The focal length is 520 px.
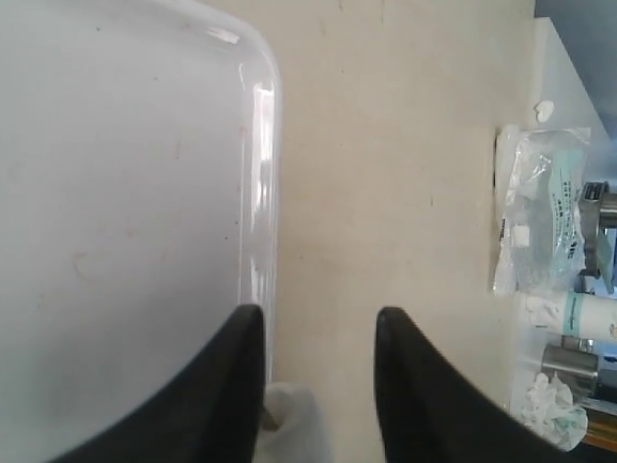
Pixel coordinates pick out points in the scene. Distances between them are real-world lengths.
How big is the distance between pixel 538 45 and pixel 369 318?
538 millimetres

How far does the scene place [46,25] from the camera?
16.8 cm

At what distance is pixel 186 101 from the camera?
21.6 cm

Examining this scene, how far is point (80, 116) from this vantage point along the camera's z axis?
0.591 feet

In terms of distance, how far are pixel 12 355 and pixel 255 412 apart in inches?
4.01

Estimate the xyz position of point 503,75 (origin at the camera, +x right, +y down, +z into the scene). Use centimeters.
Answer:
(22.5, -18.1, 60.1)

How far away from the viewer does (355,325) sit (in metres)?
0.355

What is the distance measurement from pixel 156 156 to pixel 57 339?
2.92 inches

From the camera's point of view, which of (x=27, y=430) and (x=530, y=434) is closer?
(x=530, y=434)

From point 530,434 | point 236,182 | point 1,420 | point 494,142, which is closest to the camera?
point 530,434

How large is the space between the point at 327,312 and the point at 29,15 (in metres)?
0.222

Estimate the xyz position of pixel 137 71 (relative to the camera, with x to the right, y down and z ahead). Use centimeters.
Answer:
(-6.4, -6.0, 19.7)

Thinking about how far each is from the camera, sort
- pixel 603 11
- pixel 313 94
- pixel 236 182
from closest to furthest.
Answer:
pixel 236 182 → pixel 313 94 → pixel 603 11

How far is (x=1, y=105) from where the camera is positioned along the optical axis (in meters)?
0.160

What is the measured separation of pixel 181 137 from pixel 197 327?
3.24 inches

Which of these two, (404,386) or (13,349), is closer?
(404,386)

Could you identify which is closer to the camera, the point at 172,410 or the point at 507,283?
the point at 172,410

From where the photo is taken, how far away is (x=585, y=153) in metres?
0.739

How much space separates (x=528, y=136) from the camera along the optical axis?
2.031 feet

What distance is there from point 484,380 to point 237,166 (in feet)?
1.630

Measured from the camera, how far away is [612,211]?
3.333 ft

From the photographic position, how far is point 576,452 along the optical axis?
1.190 m

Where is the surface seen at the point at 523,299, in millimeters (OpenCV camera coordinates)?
(305, 97, 753)
